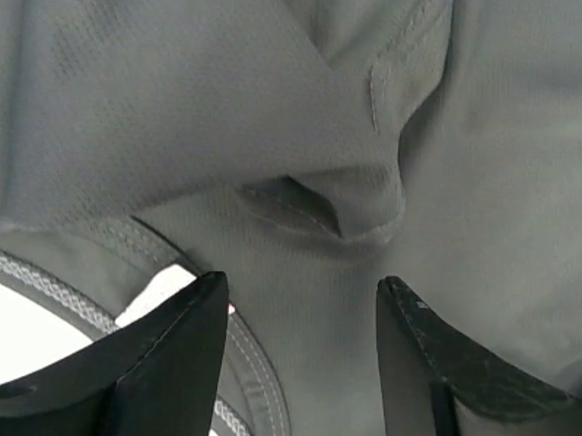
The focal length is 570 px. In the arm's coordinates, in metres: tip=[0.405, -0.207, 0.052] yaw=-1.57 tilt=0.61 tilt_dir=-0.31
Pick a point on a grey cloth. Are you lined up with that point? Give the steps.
Grey cloth: at (200, 51)
Going straight down, the gripper lands at: (283, 253)
Offset right in the picture ≈ -0.022 m
Offset up in the picture ≈ 0.059 m
Picture right, in the arm's axes = (cos(yaw), sin(yaw)) = (cos(-1.57), sin(-1.57)) = (0.001, -1.000)
Picture up, in the arm's axes = (-sin(yaw), cos(yaw)) = (1.000, 0.001)
Move = offset right * picture right + offset up * picture up = -0.022 * (0.001, -1.000) + 0.059 * (1.000, 0.001) = (0.059, 0.022) m
Goal = tip + move = (0.405, -0.207) + (0.059, 0.022) = (0.464, -0.185) m
Distance to move = sqrt(0.059^2 + 0.022^2) = 0.063 m
Lined up (within 0.02 m)? 0.063 >= 0.02, so no
